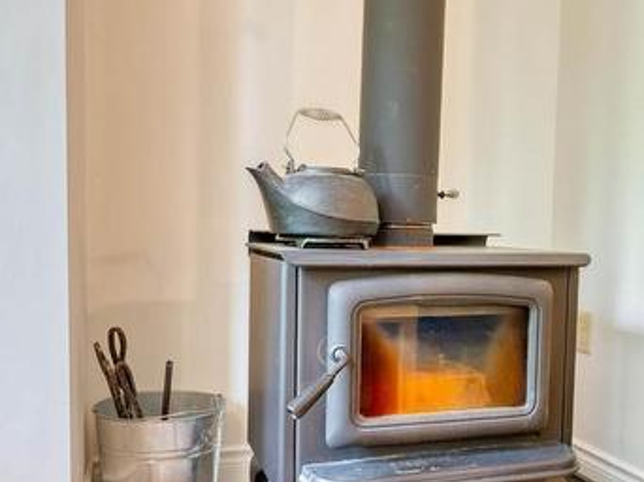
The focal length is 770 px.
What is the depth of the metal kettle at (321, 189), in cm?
149.2
